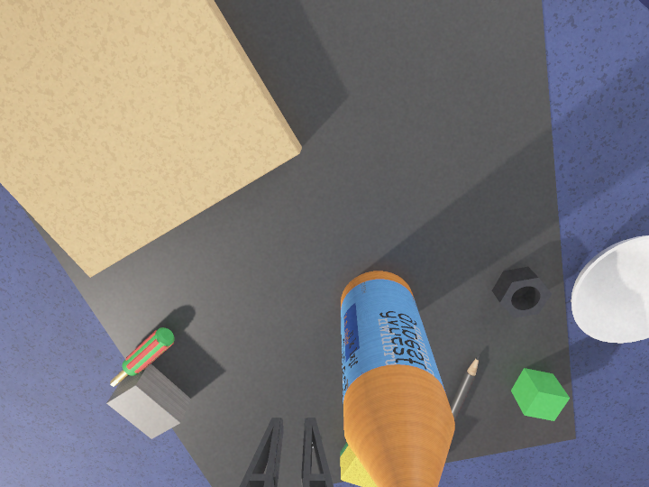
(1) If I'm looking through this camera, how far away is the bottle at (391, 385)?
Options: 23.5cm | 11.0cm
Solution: 23.5cm
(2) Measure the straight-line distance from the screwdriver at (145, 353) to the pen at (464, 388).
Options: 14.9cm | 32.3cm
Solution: 32.3cm
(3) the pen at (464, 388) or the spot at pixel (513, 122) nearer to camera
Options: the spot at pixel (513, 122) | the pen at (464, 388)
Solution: the spot at pixel (513, 122)
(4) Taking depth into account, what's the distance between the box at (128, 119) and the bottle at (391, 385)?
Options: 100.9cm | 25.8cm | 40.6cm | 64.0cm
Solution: 25.8cm
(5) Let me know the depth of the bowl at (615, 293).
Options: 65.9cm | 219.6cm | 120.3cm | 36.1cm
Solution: 36.1cm
